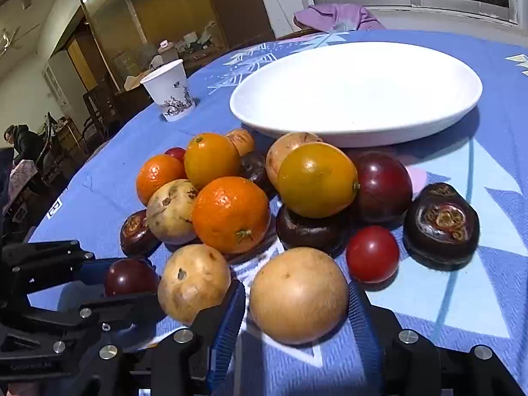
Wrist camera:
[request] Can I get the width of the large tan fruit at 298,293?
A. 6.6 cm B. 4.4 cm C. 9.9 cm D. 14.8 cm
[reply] B
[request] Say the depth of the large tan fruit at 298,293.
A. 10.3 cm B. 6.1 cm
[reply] A
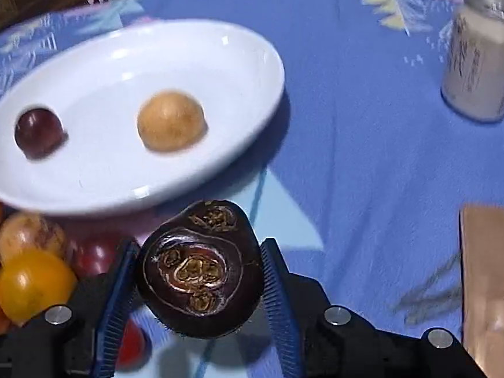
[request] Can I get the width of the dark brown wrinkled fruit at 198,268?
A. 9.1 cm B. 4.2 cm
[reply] B
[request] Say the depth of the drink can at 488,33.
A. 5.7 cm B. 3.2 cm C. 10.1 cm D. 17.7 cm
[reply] D
